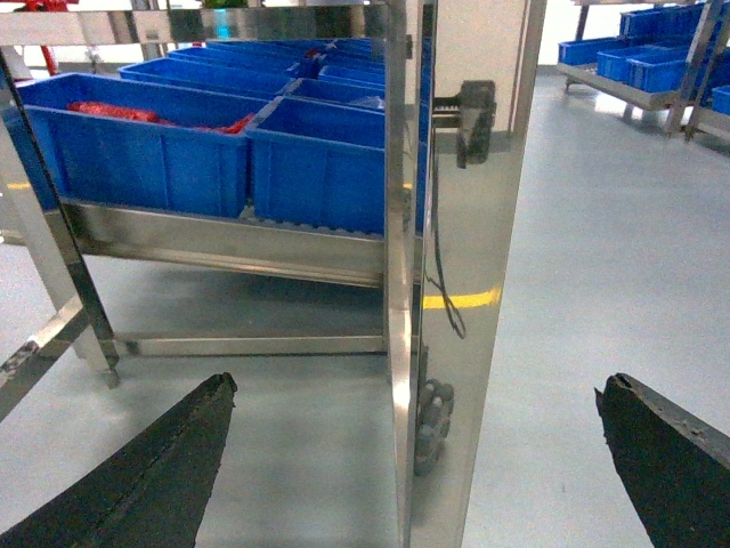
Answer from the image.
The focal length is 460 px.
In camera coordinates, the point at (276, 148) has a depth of 32.1 in.
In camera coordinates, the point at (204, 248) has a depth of 34.7 in.
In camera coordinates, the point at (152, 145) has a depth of 31.7 in.
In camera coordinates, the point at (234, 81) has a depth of 56.6 in.
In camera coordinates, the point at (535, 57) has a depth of 6.5 in.
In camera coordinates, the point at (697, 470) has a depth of 2.8 in.
